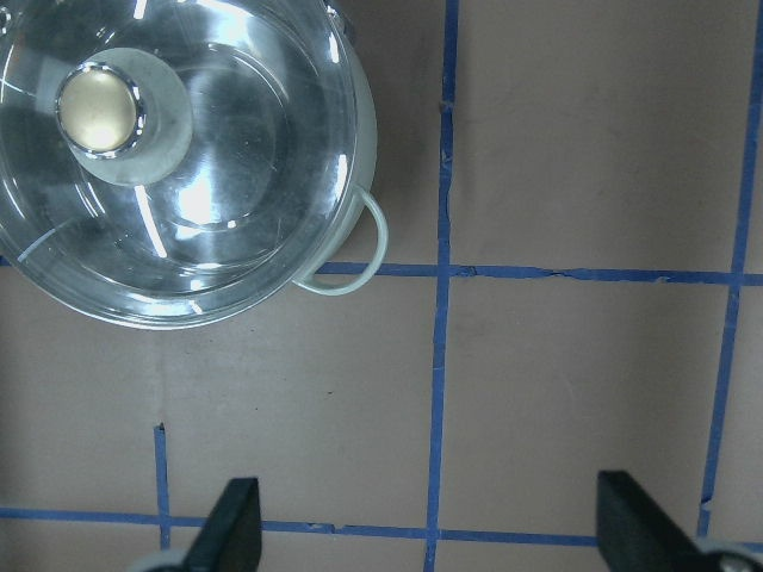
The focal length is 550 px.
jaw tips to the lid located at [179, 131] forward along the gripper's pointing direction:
13.8 centimetres.
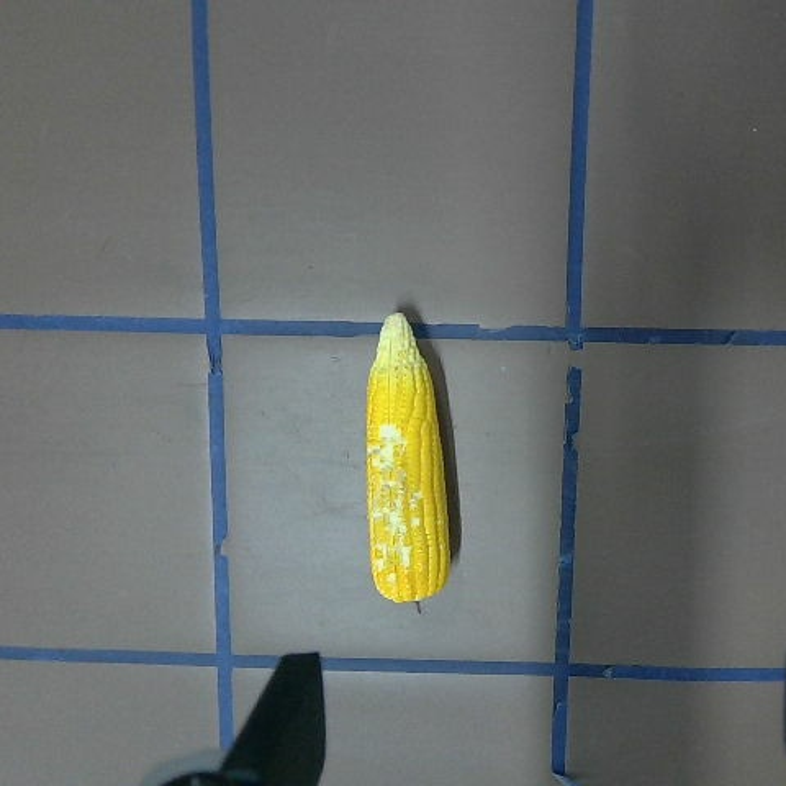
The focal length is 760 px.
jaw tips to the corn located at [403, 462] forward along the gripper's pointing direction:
31.0 centimetres.
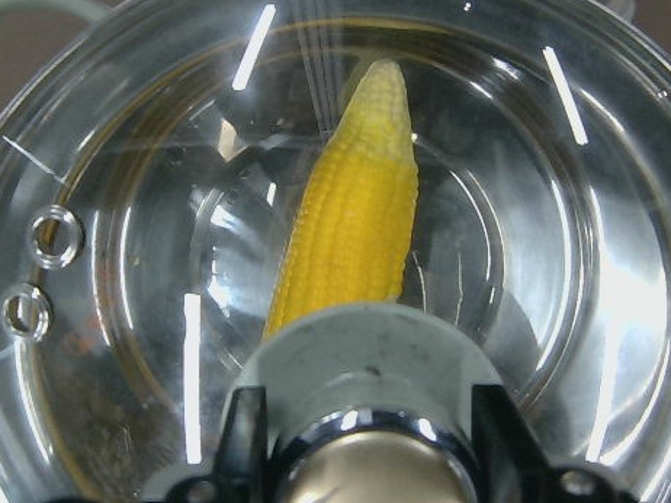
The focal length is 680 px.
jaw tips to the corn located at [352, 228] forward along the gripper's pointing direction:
8.0 centimetres.
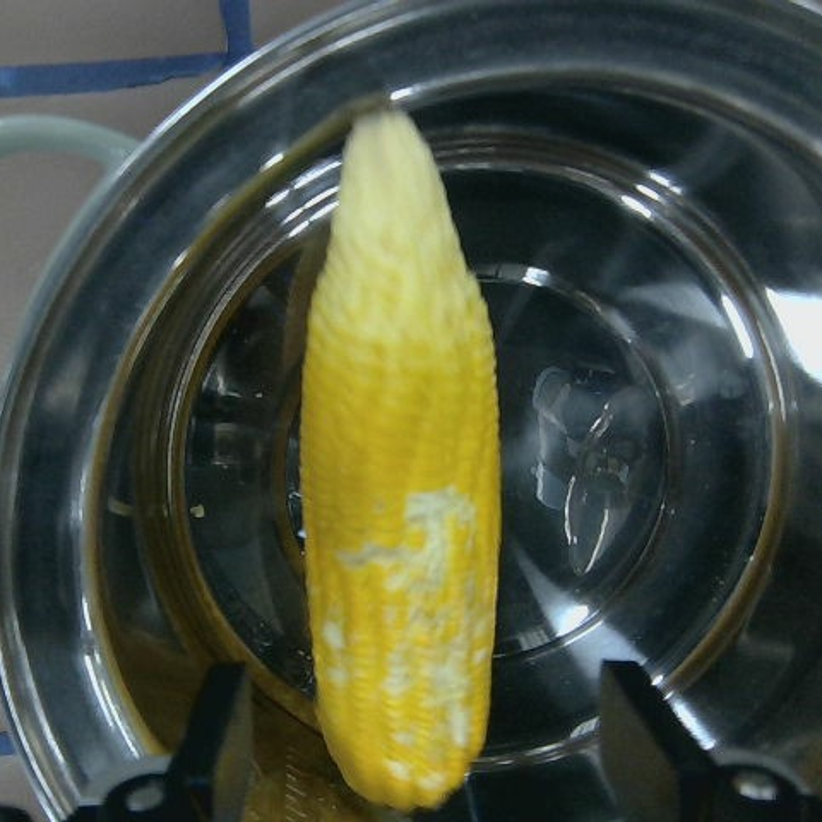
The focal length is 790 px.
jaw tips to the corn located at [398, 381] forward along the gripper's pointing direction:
1.7 centimetres.
